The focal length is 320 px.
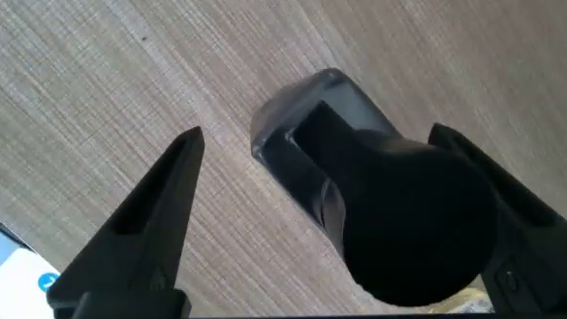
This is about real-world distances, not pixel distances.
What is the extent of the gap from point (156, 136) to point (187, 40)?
0.057 meters

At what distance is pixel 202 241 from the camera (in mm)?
198

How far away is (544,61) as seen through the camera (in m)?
0.204

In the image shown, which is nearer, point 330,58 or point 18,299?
point 330,58

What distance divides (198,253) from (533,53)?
25.3cm

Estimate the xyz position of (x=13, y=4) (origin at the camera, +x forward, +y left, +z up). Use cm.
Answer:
(16.3, 14.0, 8.0)

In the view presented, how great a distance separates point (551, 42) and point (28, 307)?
1002 mm

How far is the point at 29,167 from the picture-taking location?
178 millimetres

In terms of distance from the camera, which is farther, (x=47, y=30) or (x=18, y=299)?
(x=18, y=299)

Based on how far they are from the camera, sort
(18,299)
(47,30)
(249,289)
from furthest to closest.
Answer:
(18,299)
(249,289)
(47,30)

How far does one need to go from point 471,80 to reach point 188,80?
0.177 m

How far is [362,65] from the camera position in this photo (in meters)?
0.190

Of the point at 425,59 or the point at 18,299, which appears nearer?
the point at 425,59

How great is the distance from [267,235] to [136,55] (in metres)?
0.130

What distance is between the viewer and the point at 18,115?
17.2 cm

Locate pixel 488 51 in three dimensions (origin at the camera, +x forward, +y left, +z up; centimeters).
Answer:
(19.8, -13.2, 6.9)

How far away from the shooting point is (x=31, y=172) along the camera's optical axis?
17.8 centimetres

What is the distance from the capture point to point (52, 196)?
182 millimetres

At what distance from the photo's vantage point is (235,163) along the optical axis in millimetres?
191

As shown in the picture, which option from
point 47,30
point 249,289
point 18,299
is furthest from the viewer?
point 18,299

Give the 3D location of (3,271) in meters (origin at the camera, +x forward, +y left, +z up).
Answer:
(0.711, 0.621, -0.248)

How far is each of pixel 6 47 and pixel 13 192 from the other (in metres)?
0.079

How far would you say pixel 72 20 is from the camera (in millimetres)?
167
